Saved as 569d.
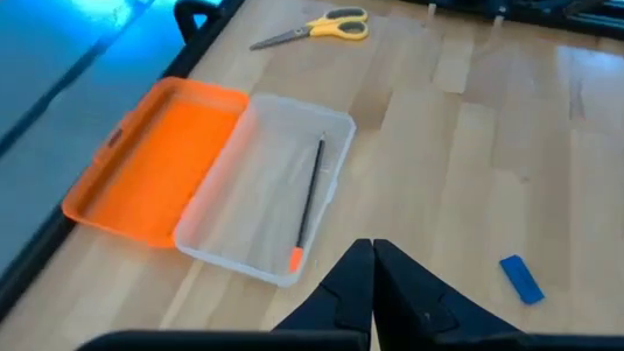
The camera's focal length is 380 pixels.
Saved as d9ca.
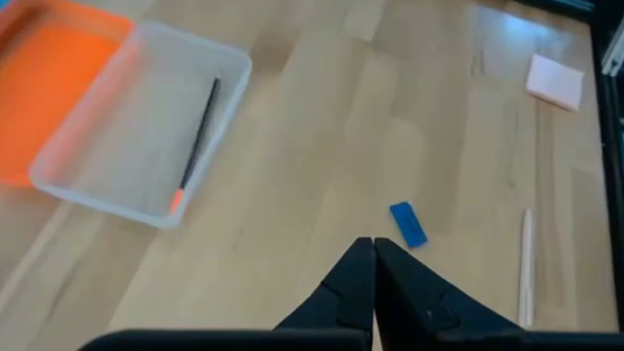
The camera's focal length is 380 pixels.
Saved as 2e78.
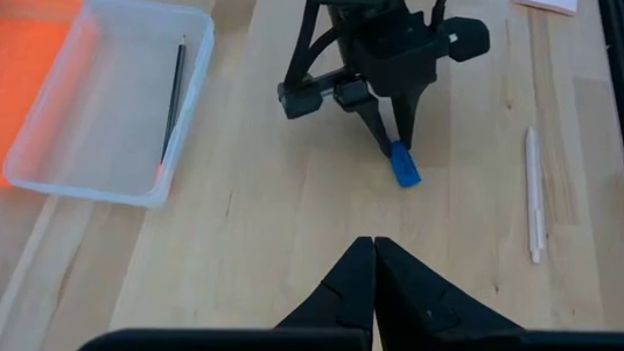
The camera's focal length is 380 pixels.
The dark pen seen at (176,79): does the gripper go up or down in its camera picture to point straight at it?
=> It's up.
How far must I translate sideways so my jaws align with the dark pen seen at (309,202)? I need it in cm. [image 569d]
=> About 4.2cm left.
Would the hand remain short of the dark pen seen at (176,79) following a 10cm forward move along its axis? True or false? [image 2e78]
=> true
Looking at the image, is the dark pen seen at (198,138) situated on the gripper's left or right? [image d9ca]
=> Easy: left.
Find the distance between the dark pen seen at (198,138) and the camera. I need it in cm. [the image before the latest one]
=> I'd say 40.0cm.
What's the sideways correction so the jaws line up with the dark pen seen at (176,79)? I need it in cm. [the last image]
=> 18.0cm left.
